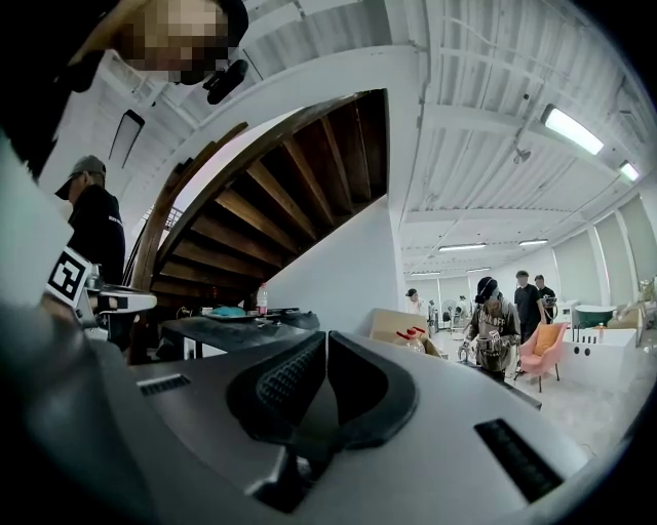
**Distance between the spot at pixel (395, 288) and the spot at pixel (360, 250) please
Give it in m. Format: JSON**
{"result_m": 0.58}

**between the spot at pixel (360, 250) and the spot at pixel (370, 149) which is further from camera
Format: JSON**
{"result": "spot at pixel (360, 250)"}

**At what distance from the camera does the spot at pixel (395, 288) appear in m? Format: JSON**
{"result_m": 1.61}

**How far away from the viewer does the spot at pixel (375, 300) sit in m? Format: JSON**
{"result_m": 1.63}

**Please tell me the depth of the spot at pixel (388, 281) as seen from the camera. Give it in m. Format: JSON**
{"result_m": 1.65}

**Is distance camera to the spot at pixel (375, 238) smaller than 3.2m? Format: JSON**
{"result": true}

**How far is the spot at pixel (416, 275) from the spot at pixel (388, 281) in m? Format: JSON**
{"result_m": 3.18}

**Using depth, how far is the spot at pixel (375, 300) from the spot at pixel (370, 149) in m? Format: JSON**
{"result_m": 1.54}

